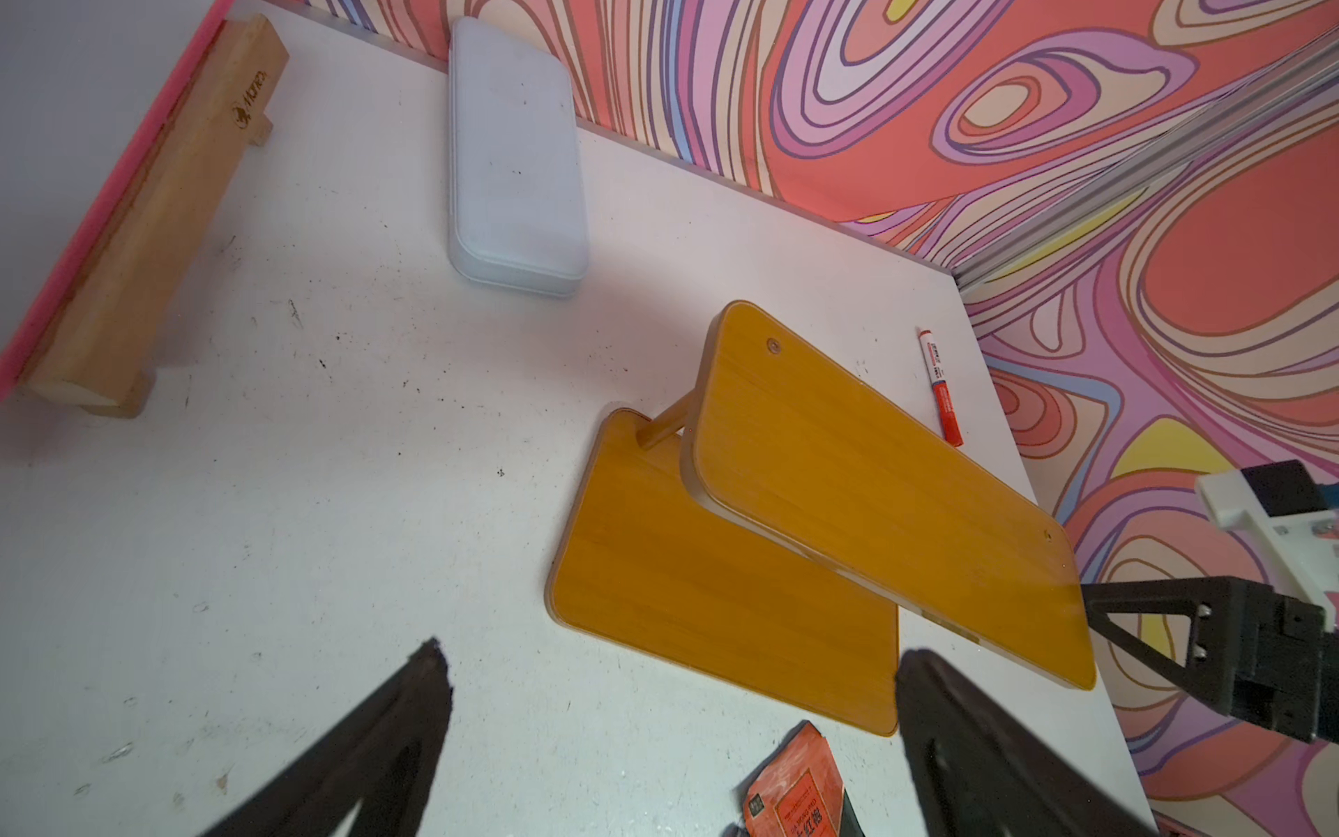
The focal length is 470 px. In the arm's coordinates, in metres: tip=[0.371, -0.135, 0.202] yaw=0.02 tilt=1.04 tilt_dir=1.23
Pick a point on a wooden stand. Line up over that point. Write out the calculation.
Wooden stand: pixel (144, 218)
Going straight down, the gripper lands at: (484, 668)
Error right in the picture ≈ -0.164 m
Error up in the picture ≈ 0.146 m
Picture right, in the arm's axes = (cos(yaw), sin(yaw)) = (cos(0.02), sin(0.02)) = (1.000, 0.020)
Picture up, in the arm's axes = (-sin(yaw), cos(yaw)) = (-0.020, 1.000)
Move = error right · picture right + error up · picture up = -0.164 · (1.000, 0.020) + 0.146 · (-0.020, 1.000) = (-0.167, 0.143) m
Target = tip + move = (0.371, -0.135) + (-0.167, 0.143) = (0.204, 0.008) m
Length of the move = √((-0.167)² + 0.143²) = 0.220 m
Lined up to begin with (within 0.02 m)? 0.220 ≥ 0.02, so no
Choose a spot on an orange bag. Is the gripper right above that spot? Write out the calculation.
Orange bag: pixel (795, 787)
Going straight down, the gripper lands at: (484, 668)
Error right in the picture ≈ 0.203 m
Error up in the picture ≈ -0.064 m
Picture right, in the arm's axes = (cos(yaw), sin(yaw)) = (cos(0.02), sin(0.02)) = (1.000, 0.020)
Picture up, in the arm's axes = (-sin(yaw), cos(yaw)) = (-0.020, 1.000)
Move = error right · picture right + error up · picture up = 0.203 · (1.000, 0.020) + (-0.064) · (-0.020, 1.000) = (0.204, -0.060) m
Target = tip + move = (0.371, -0.135) + (0.204, -0.060) = (0.575, -0.195) m
Length of the move = √(0.204² + (-0.060)²) = 0.213 m
Lined up (within 0.02 m)? 0.213 ≥ 0.02, so no
